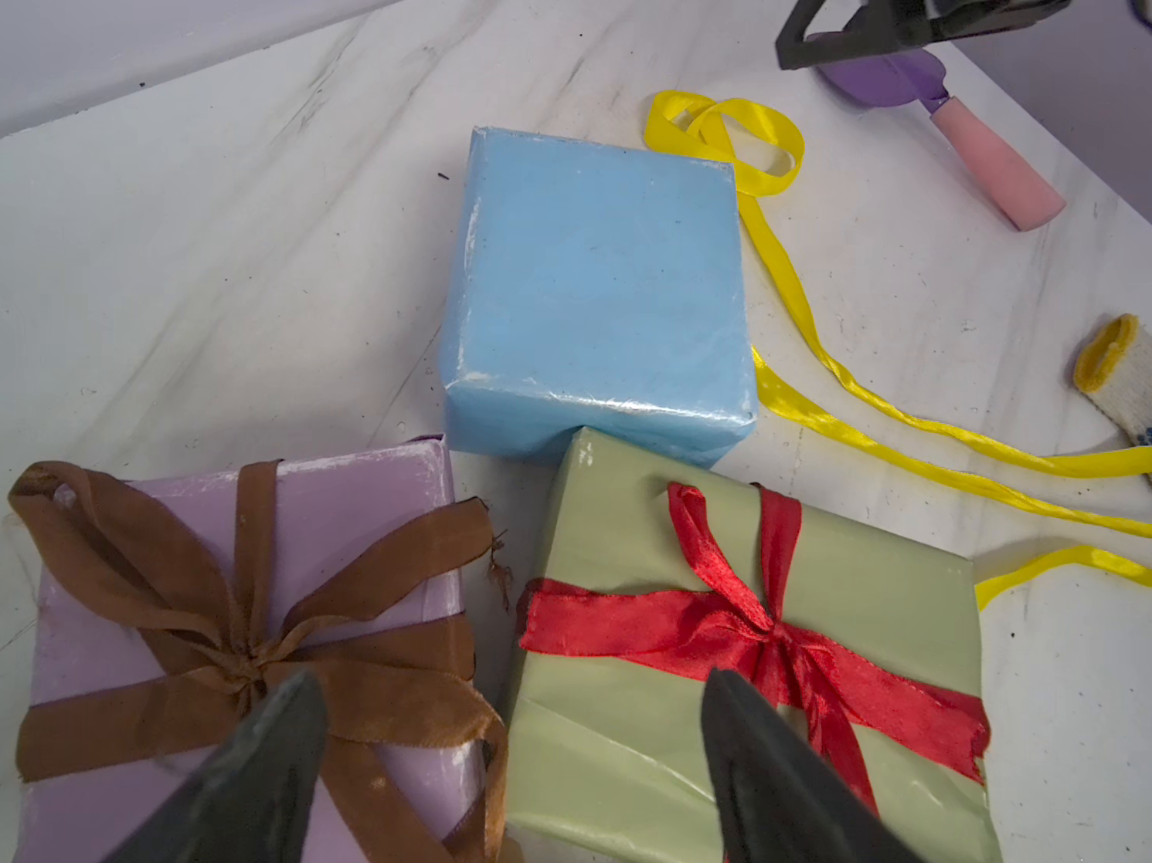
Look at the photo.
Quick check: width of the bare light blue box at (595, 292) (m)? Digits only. 0.130
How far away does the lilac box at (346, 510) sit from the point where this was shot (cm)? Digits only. 18.6
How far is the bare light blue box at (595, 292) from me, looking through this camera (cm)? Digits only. 22.6
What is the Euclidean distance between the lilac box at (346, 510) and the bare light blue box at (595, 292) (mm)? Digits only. 130
